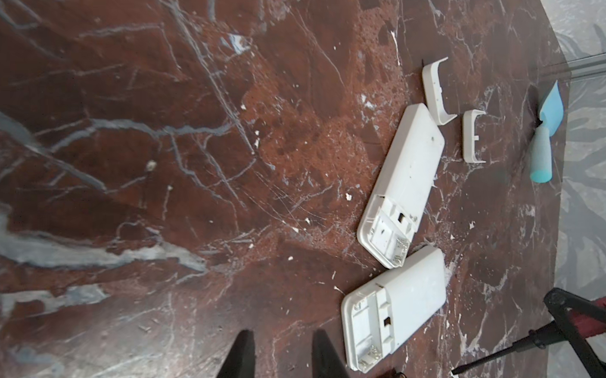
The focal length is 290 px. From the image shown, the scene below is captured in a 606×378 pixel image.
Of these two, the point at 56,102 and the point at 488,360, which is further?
the point at 488,360

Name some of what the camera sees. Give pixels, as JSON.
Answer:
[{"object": "red-handled screwdriver", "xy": [502, 350]}]

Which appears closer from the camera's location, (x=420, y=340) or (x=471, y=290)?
(x=420, y=340)

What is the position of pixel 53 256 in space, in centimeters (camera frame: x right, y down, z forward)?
(-10.0, 2.5, 11.0)

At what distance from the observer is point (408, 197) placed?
238 mm

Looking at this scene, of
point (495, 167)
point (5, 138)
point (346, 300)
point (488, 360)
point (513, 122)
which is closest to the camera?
point (5, 138)

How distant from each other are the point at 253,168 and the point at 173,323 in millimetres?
86

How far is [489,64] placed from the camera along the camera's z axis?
385mm

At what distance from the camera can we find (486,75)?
37.9cm

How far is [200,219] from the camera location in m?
0.148

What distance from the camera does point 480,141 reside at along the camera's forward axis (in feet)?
1.211

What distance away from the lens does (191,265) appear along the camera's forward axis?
0.146 m

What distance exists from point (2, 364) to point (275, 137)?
15.1 centimetres

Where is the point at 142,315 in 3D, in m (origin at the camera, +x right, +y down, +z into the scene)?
(-0.075, 0.055, 0.132)

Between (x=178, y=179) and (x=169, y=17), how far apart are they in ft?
0.242

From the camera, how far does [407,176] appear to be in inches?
9.34

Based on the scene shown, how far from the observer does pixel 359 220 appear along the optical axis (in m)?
0.230

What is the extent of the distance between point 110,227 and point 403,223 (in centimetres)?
20.4
